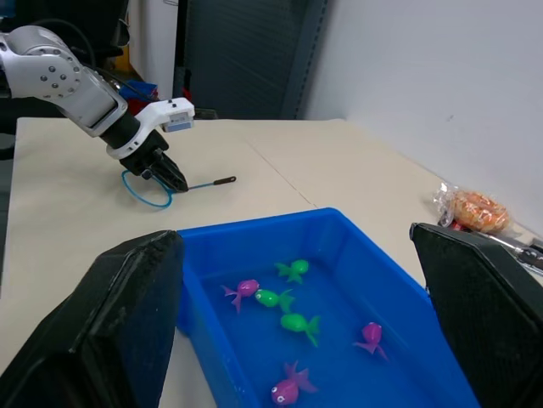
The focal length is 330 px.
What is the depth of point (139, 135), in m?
0.404
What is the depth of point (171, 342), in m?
0.086
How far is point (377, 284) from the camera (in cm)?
32.8
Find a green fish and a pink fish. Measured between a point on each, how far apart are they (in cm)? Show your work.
Green fish: pixel (294, 322), depth ≈ 30.0 cm
Pink fish: pixel (372, 333), depth ≈ 30.8 cm
Gap across the image ≈ 7.4 cm
Depth gap = 30.8 - 30.0 = 0.8 cm
Straight-line distance = √(gap across the image² + depth gap²) = √(7.4² + 0.8²) = 7.4 cm
